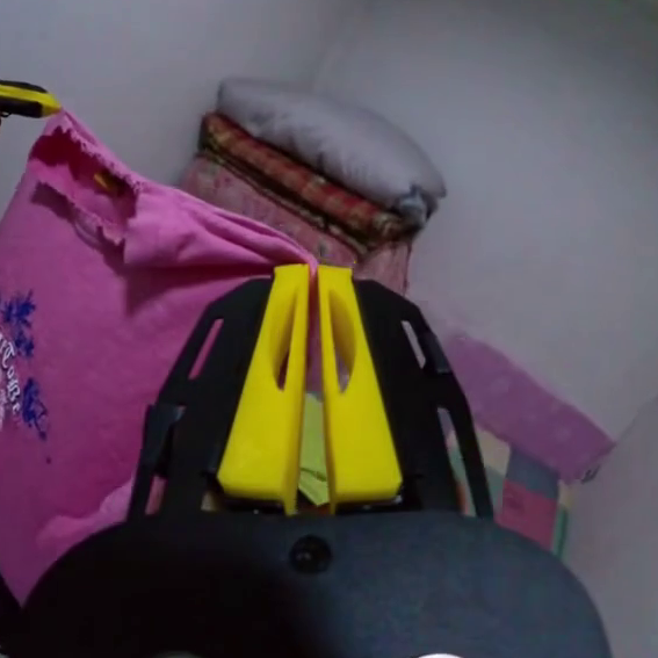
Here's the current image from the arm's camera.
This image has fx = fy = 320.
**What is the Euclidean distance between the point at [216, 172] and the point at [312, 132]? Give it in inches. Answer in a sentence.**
The distance separating the point at [216, 172] and the point at [312, 132] is roughly 14.7 inches.

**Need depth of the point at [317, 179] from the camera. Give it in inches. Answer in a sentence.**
The image puts the point at [317, 179] at a depth of 33.4 inches.

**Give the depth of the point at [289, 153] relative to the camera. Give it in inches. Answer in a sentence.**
The point at [289, 153] lies at roughly 34.4 inches from the camera.

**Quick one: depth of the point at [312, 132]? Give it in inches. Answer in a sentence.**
In camera coordinates, the point at [312, 132] has a depth of 32.0 inches.

